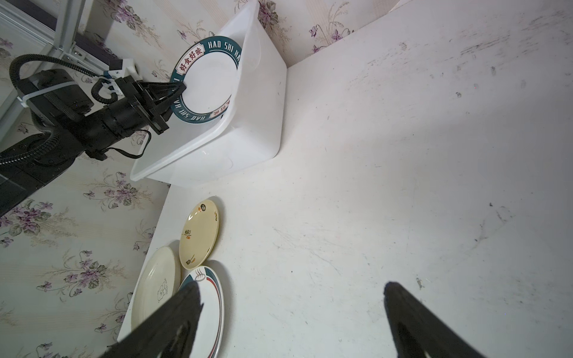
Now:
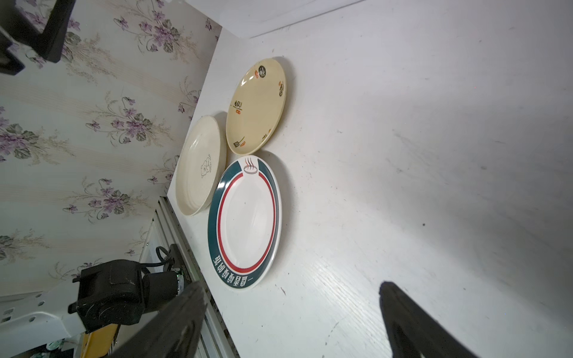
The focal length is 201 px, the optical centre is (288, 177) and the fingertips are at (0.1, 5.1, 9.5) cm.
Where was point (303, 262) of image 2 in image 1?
[242, 331]
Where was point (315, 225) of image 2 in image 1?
[246, 298]
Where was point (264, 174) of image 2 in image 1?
[210, 277]
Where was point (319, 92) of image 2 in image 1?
[237, 214]
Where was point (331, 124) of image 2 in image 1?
[245, 231]
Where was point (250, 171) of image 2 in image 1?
[200, 278]
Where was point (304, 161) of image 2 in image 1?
[234, 258]
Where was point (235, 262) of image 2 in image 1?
out of view
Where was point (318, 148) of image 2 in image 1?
[241, 247]
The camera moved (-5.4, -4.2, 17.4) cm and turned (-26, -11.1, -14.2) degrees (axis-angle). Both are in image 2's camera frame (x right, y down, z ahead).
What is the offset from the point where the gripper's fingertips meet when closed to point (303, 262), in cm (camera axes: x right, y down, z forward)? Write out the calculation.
In image 1: (242, 331)
Lens distortion: small, but non-square pixels can throw off triangulation
Estimated depth ≈ 22.8 cm
Right of the camera ≈ 1.7 cm
Down from the camera ≈ 9.0 cm
Offset = (right, down, depth) − fingertips = (1.7, 9.0, 22.8) − (0.1, 5.1, 9.5) = (1.6, 3.9, 13.3) cm
If I closed now, would that point be between the fingertips? no
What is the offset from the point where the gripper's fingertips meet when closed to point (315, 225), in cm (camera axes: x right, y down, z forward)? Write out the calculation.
In image 1: (246, 298)
Lens distortion: small
Corrected for the turn = (246, 298) rotated by (26, 11.1, 14.2) degrees = (275, 187)
Parallax in x = 275 − 315 = -40 px
Pixels from centre = 275 − 288 = -13 px
Depth = (focal length × move right − pixels from centre × move ahead) ÷ parallax = (201 × (-5.4) − (-13) × 17.4) ÷ (-40) = (-1085.4 − (-226.2)) ÷ (-40) = -859.2 ÷ (-40) = 21.5 cm
Right of the camera ≈ 3.0 cm
Down from the camera ≈ 4.7 cm
Offset = (right, down, depth) − fingertips = (3.0, 4.7, 21.5) − (0.1, 5.1, 9.5) = (2.9, -0.4, 12.0) cm
If I closed now, would that point be between the fingertips? no
